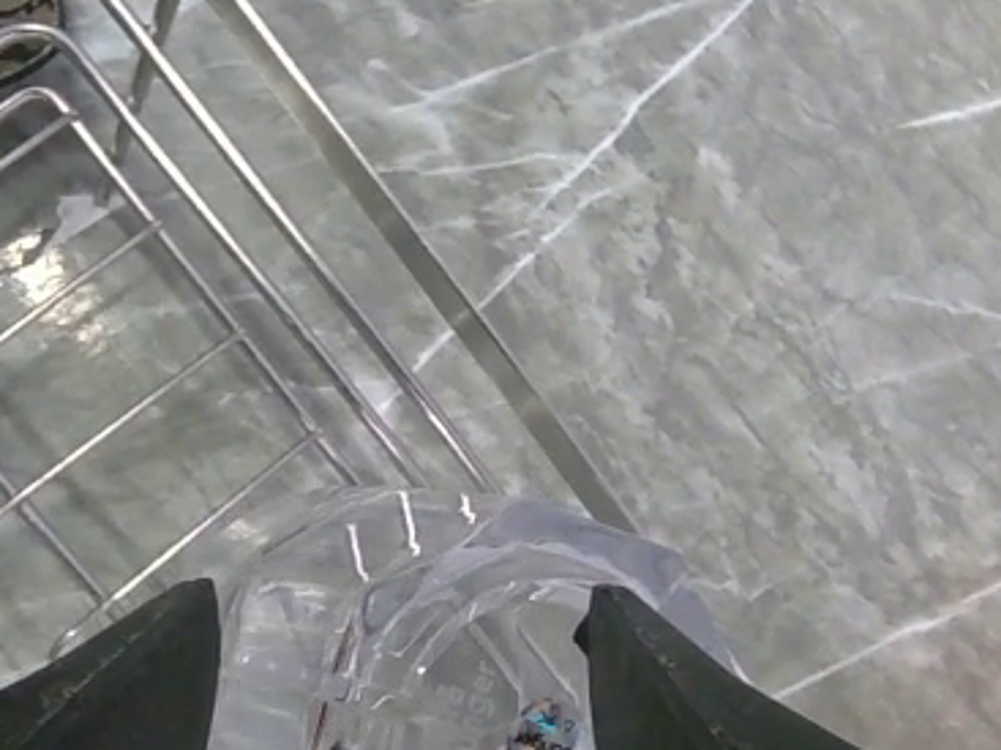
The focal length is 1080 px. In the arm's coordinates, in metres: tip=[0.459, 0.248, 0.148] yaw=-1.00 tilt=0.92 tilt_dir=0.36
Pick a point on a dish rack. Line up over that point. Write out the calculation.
Dish rack: pixel (255, 334)
Going straight down, the gripper lands at: (278, 555)
Error right in the image ~ -0.007 m
Error up in the image ~ 0.056 m
Image right, in the arm's axes = (cos(yaw), sin(yaw)) = (cos(-1.00), sin(-1.00)) = (0.540, -0.841)
Image up, in the arm's axes = (-sin(yaw), cos(yaw)) = (0.841, 0.540)
Move = error right * image right + error up * image up = -0.007 * (0.540, -0.841) + 0.056 * (0.841, 0.540) = (0.043, 0.036) m
New position = tip + move = (0.459, 0.248) + (0.043, 0.036) = (0.502, 0.284) m
Distance to move = sqrt(0.043**2 + 0.036**2) = 0.056 m
Lined up to begin with (within 0.02 m)? 0.056 >= 0.02, so no
